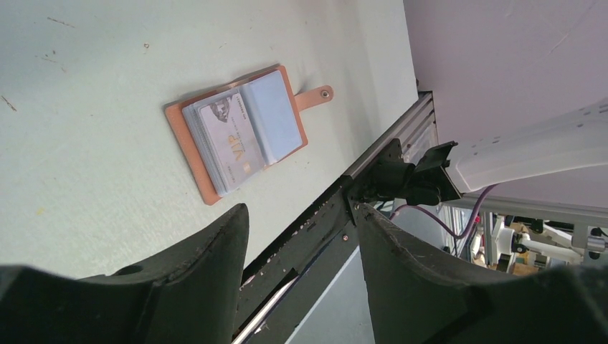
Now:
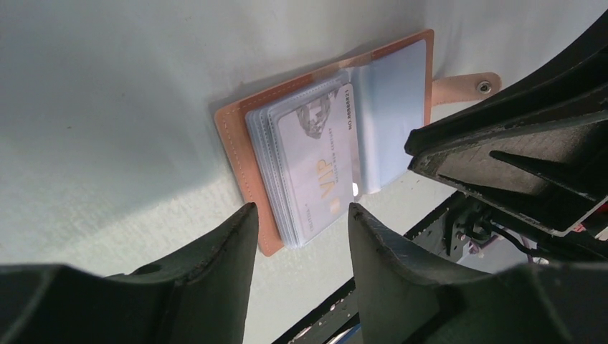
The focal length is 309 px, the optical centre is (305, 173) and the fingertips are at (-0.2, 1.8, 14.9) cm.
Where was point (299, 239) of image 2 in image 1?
[227, 187]
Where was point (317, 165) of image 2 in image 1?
[228, 138]
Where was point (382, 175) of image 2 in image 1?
[273, 151]
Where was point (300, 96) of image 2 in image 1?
[210, 98]
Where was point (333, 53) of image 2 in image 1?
[226, 80]
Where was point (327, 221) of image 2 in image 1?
[243, 176]
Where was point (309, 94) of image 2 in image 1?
[215, 97]
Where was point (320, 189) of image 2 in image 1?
[233, 154]
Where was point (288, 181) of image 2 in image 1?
[212, 146]
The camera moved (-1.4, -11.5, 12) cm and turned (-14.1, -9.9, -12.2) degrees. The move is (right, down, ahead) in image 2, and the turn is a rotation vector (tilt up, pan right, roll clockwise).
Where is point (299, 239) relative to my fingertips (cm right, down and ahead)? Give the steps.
In image 1: (227, 187)
Lens distortion: small
Corrected for the turn = (227, 187) rotated by (14.1, 9.9, 12.2) degrees = (288, 100)
Shift in y = 100 - 239 = -139 px
Pixels from centre = 100 - 173 = -73 px
Depth = (focal length * move down - pixels from centre * move ahead) / shift = (309 * (-11.5) - (-73) * 12) / (-139) = (-3553.5 - (-876)) / (-139) = -2677.5 / (-139) = 19.3 cm
Right of the camera = (x - centre x) * depth / focal length = (299 - 305) * 19.3 / 309 = -0.4 cm
Down from the camera = (y - centre y) * depth / focal length = (239 - 173) * 19.3 / 309 = 4.1 cm
Offset = (right, down, depth) - fingertips = (-0.4, 4.1, 19.3) - (-0.2, 1.8, 14.9) = (-0.2, 2.3, 4.4) cm
If I closed now, would that point be between the fingertips? no
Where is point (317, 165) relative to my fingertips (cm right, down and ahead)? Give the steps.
In image 1: (228, 138)
Lens distortion: small
Corrected for the turn = (228, 138) rotated by (14.1, 9.9, 12.2) degrees = (297, 49)
Shift in y = 49 - 165 = -116 px
Pixels from centre = 49 - 173 = -124 px
Depth = (focal length * move down - pixels from centre * move ahead) / shift = (309 * (-11.5) - (-124) * 12) / (-116) = (-3553.5 - (-1488)) / (-116) = -2065.5 / (-116) = 17.8 cm
Right of the camera = (x - centre x) * depth / focal length = (317 - 305) * 17.8 / 309 = 0.7 cm
Down from the camera = (y - centre y) * depth / focal length = (165 - 173) * 17.8 / 309 = -0.5 cm
Offset = (right, down, depth) - fingertips = (0.7, -0.5, 17.8) - (-0.2, 1.8, 14.9) = (0.9, -2.3, 2.9) cm
If I closed now, would that point be between the fingertips? no
